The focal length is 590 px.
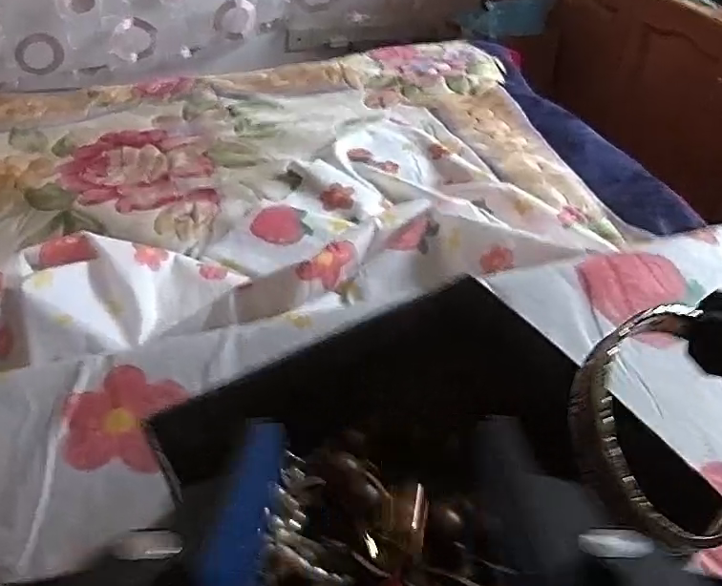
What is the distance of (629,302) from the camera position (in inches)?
11.58

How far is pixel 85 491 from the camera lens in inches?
7.84

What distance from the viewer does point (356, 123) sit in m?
1.028

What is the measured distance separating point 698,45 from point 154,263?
1.376 m

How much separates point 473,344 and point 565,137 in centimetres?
94.7

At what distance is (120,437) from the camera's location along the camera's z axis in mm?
220

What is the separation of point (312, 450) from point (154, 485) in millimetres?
63

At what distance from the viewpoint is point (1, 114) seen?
38.17 inches

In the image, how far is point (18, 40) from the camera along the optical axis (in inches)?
59.00

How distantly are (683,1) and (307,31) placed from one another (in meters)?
1.221

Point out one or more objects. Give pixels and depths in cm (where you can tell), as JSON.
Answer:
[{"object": "gold ring", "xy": [405, 517]}, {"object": "black box", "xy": [382, 343], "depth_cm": 20.1}, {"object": "silver bangle", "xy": [602, 449]}]

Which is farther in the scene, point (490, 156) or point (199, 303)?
point (490, 156)

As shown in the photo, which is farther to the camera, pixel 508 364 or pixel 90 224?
pixel 90 224

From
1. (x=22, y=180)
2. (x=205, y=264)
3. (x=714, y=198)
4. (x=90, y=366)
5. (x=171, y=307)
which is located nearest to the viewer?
(x=90, y=366)

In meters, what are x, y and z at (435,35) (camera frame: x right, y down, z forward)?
(0.266, -0.928, 1.966)

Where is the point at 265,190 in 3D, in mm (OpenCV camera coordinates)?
(-141, -150, 846)

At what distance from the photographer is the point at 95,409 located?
228mm

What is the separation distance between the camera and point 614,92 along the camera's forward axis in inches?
60.82
